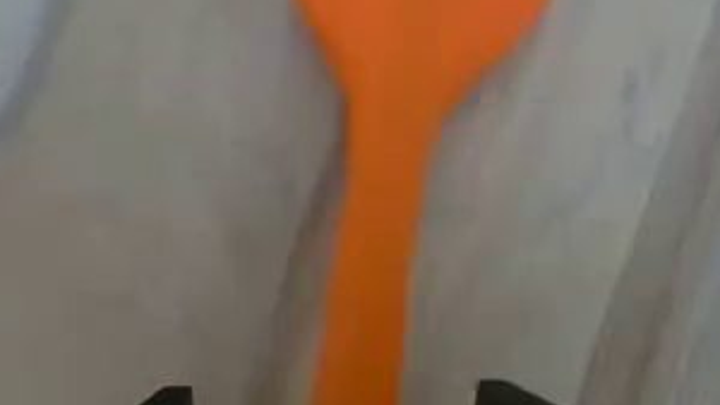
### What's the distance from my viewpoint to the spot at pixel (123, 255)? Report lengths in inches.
4.5 in

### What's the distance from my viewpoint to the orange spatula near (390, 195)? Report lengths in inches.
4.3 in

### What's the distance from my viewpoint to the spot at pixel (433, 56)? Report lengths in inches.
4.4 in

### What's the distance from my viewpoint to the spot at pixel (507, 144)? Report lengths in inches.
4.6 in

